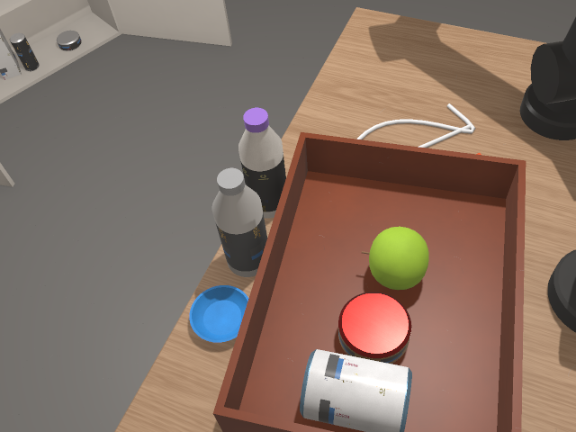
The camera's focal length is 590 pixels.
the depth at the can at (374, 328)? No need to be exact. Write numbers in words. Six hundred eighty-eight millimetres.
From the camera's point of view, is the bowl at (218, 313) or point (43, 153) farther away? Point (43, 153).
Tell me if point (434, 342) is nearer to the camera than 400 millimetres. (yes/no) No.
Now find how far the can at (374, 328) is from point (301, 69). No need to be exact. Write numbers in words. One thousand five hundred forty-eight millimetres.
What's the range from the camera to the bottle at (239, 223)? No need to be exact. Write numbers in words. Six hundred eighty-eight millimetres.
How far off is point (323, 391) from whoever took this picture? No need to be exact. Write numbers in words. Six hundred thirteen millimetres.
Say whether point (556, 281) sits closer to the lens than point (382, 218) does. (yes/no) Yes.
